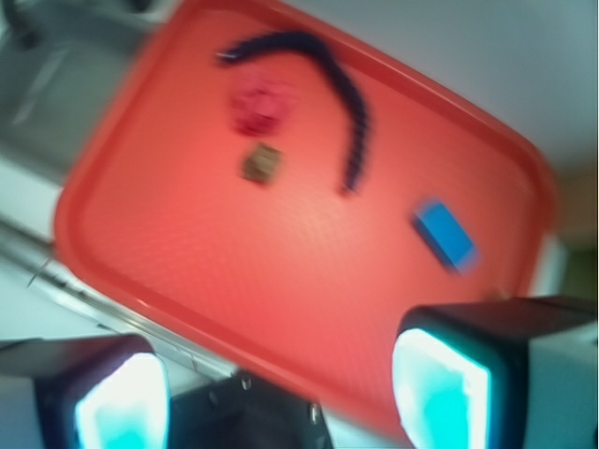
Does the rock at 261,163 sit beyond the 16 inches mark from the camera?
No
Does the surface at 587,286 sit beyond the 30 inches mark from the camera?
No
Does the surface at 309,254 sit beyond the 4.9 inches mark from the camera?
Yes
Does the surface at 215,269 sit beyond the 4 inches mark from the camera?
Yes
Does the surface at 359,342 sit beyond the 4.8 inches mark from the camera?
Yes
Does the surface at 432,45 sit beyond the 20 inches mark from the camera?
No
